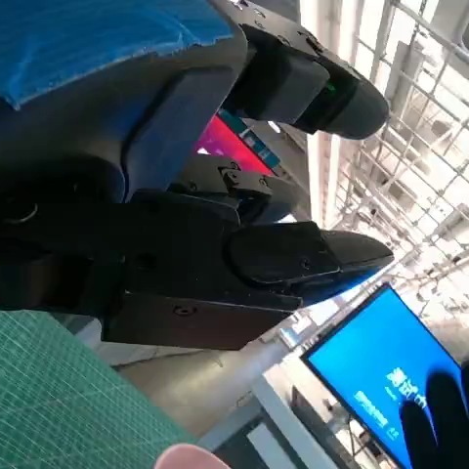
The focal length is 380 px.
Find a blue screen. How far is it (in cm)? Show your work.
Location: (381, 375)
Edges: (354, 414), (436, 339)
Apparent size = √((436 - 354)² + (414 - 339)²) = 111 px
Physical size ≈ 31.7 cm
Distance from the camera = focal length · physical size / apparent size = 380 · 31.7 / 111 = 108.5 cm
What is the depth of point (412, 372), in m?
1.089
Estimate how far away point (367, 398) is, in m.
1.103
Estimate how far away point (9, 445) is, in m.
0.271
